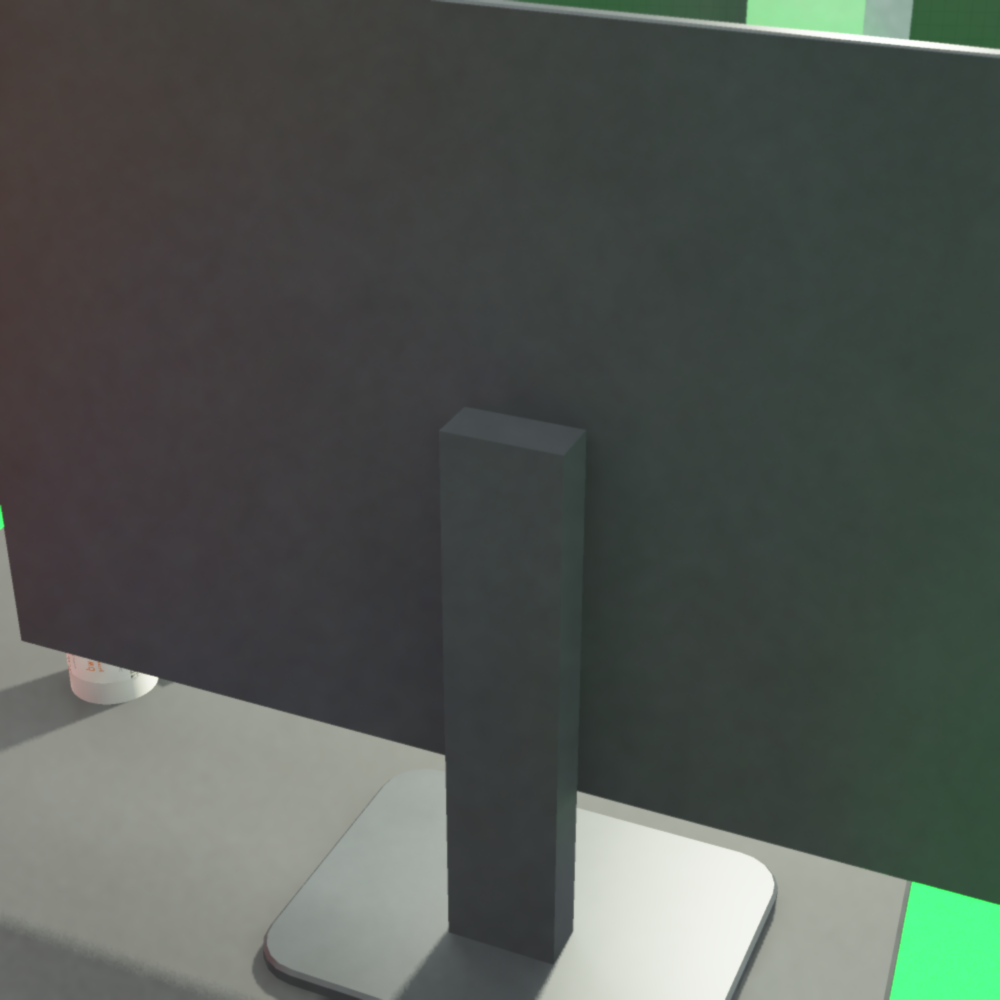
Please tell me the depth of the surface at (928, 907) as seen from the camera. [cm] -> 181.9 cm
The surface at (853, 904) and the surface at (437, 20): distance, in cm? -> 48.3 cm
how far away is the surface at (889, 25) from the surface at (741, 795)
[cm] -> 259.1 cm
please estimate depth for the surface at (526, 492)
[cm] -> 71.2 cm
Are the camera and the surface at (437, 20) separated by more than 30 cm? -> Yes
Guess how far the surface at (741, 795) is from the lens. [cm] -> 77.0 cm
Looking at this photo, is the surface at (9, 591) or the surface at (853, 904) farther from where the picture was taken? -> The surface at (9, 591)
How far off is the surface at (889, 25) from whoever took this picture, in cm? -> 310.0 cm
